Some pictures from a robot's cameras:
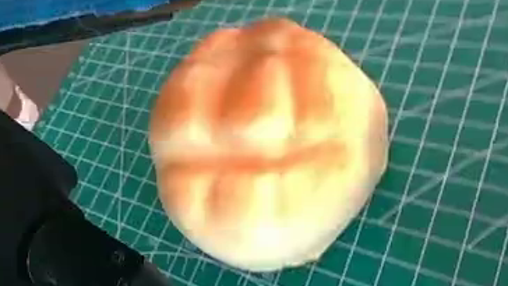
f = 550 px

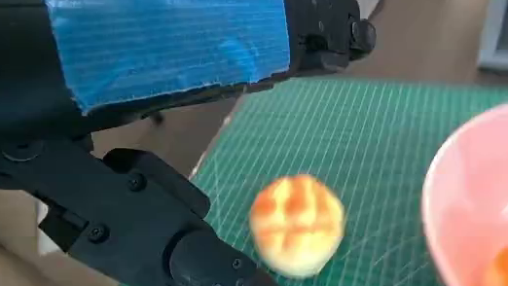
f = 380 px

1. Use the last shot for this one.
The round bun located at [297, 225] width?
approx. 7.5 cm
